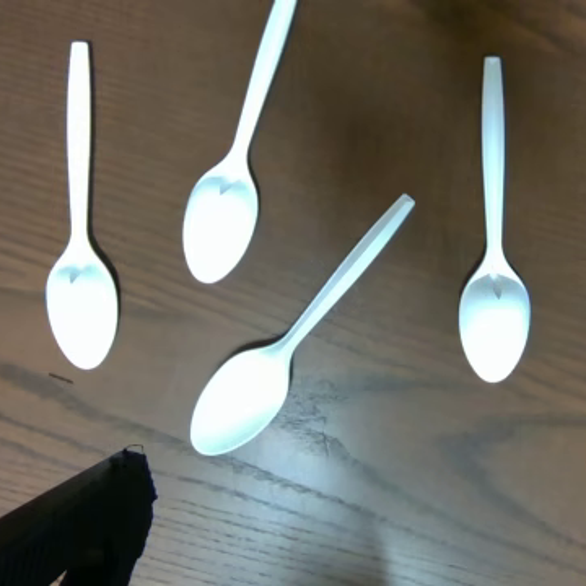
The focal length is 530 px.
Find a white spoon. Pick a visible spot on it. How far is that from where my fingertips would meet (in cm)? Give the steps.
Where the fingertips would meet: at (360, 481), depth ≈ 9.5 cm
White spoon: at (495, 298), depth ≈ 27.9 cm
Ahead = object depth - fingertip depth = 27.9 - 9.5 = 18.4 cm
Right of the fingertips ≈ 6.9 cm
Down from the fingertips ≈ -3.1 cm
Straight-line distance = √(ahead² + right² + down²) = √(18.4² + 6.9² + (-3.1)²) = 19.9 cm
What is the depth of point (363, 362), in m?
0.283
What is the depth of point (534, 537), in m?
0.290
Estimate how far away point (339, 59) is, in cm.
27.4
